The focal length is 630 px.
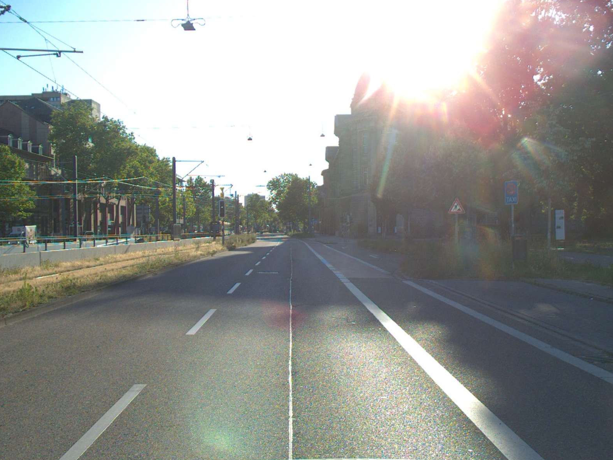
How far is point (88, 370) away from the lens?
6860 millimetres

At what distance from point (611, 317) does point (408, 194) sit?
36.5 m

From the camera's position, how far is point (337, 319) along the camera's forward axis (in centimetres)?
1076

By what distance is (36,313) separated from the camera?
440 inches

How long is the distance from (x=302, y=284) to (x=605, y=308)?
27.7 feet

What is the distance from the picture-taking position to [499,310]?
1186 centimetres

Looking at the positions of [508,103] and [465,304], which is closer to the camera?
[465,304]

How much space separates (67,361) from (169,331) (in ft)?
6.97

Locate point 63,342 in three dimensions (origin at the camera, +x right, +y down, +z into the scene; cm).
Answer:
(-325, 144, 850)

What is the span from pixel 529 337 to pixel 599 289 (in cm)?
552

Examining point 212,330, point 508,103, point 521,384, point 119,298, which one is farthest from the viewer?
point 508,103

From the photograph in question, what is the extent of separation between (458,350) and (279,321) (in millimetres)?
3397

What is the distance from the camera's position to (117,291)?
1548 centimetres

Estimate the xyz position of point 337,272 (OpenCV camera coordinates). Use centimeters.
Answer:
(111, 145, 2219)

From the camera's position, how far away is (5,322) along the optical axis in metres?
9.97

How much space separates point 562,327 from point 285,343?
175 inches

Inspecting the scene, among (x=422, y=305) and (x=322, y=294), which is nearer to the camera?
(x=422, y=305)

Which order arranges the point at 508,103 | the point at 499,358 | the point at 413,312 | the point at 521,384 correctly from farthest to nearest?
the point at 508,103 > the point at 413,312 > the point at 499,358 > the point at 521,384

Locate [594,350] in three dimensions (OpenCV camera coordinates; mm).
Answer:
(3779, 1503, 8101)

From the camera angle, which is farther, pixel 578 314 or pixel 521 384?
pixel 578 314

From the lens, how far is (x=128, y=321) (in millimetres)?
10557

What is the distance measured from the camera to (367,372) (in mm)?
6727

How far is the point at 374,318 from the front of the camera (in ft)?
35.8
